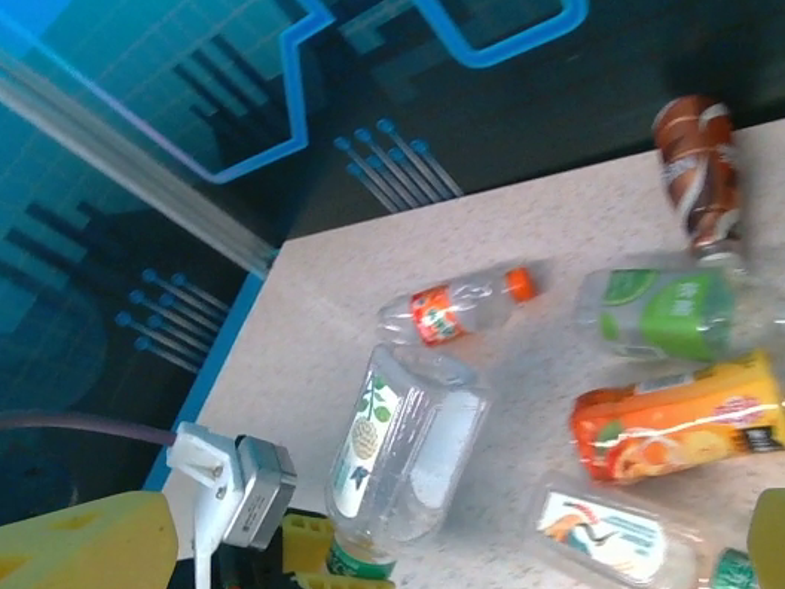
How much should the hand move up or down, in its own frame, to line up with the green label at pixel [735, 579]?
In the tool frame, the up-or-down offset from the tool line to the green label at pixel [735, 579] is 18.1 cm down.
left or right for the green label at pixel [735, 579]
Aligning the TCP with the green label at pixel [735, 579] requires a shift to the right.
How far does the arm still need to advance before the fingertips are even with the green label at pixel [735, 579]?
Projected onto the approach axis, the distance from the fingertips to the green label at pixel [735, 579] comes to 13.2 cm.
